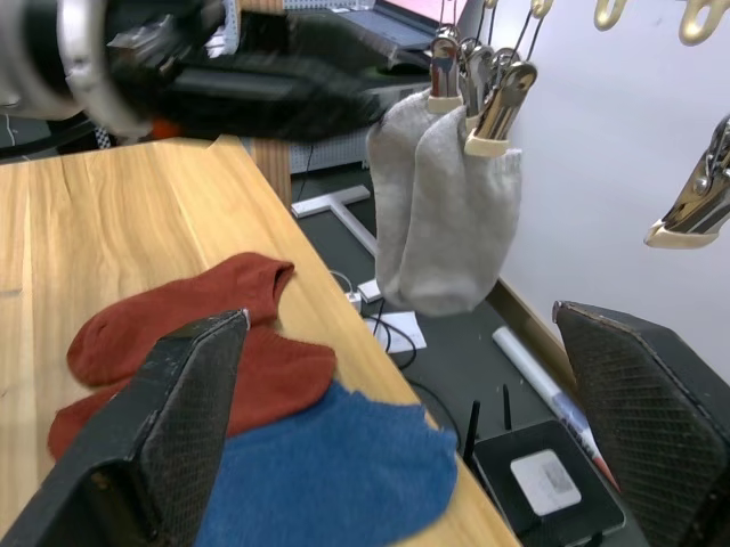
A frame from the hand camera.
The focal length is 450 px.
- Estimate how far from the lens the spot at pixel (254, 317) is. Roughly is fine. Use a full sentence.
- The spot at pixel (254, 317) sits 14 inches from the camera.
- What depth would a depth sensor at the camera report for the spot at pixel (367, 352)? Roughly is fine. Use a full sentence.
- The depth at the spot at pixel (367, 352) is 14 inches.
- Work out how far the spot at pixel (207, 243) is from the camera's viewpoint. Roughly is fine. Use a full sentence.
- The camera is separated from the spot at pixel (207, 243) by 17 inches.
